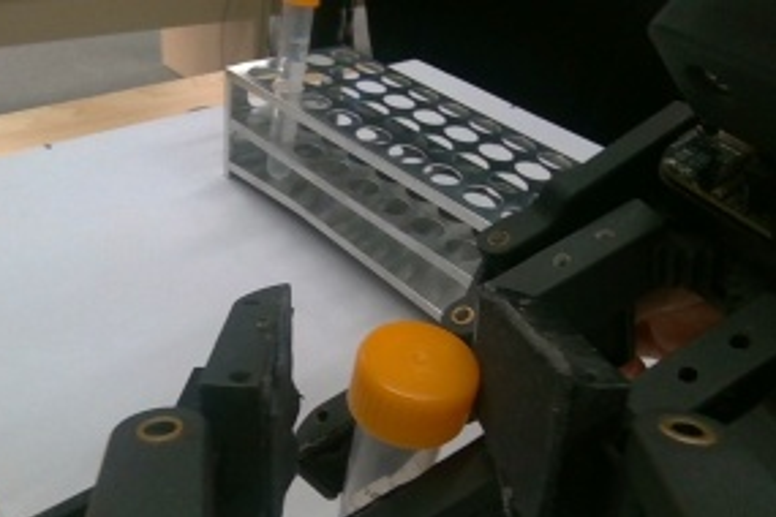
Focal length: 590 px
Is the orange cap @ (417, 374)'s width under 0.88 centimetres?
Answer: No.
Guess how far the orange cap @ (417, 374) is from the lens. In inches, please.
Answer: 3.9 inches.
